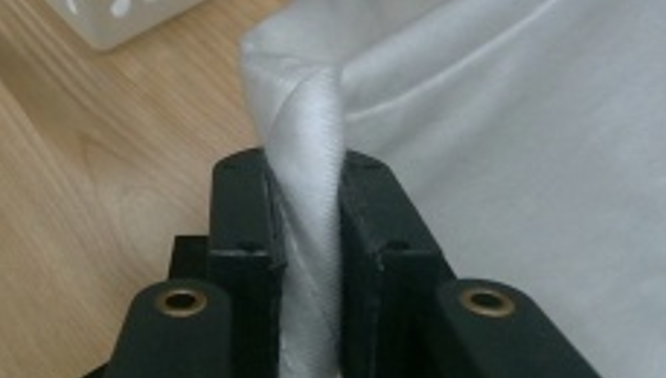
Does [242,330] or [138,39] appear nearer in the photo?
[242,330]

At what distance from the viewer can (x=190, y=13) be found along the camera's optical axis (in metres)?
0.272

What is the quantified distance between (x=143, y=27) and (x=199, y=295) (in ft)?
0.694

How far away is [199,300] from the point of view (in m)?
0.071

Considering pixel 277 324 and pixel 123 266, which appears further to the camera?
pixel 123 266

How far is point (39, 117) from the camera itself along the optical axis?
231mm

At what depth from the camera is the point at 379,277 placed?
0.078m

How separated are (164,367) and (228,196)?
0.116 ft

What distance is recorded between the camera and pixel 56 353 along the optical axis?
184mm

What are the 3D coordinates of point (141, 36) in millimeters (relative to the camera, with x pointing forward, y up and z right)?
(261, 66, -83)

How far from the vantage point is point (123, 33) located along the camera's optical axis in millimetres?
251

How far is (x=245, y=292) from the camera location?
0.079 metres

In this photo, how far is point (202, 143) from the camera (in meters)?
0.234

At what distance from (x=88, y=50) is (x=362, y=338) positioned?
21.4 centimetres

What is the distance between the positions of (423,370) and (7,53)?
236mm

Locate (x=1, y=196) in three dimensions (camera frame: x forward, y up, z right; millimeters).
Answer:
(210, -3, -118)

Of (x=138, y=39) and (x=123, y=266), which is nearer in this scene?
(x=123, y=266)
